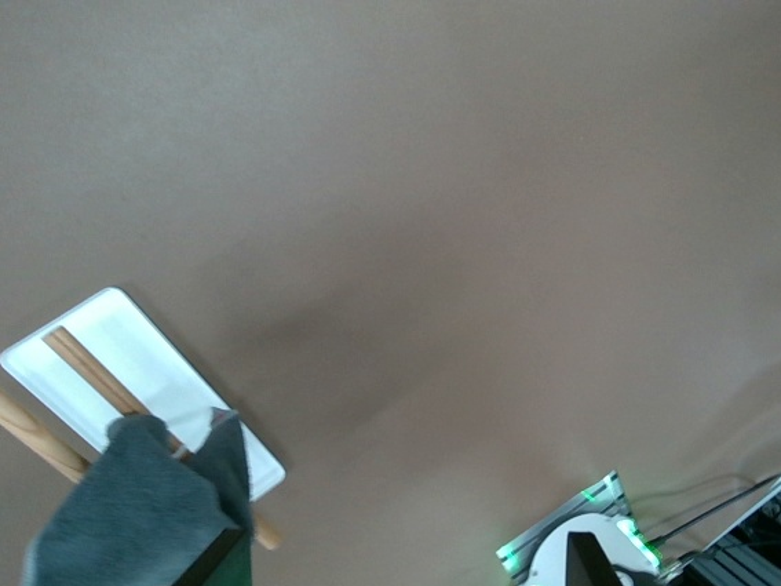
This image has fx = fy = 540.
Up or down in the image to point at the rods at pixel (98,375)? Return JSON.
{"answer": "up"}
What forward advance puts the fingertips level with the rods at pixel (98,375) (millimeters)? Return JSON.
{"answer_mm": 200}
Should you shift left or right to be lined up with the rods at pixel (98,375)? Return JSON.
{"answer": "left"}
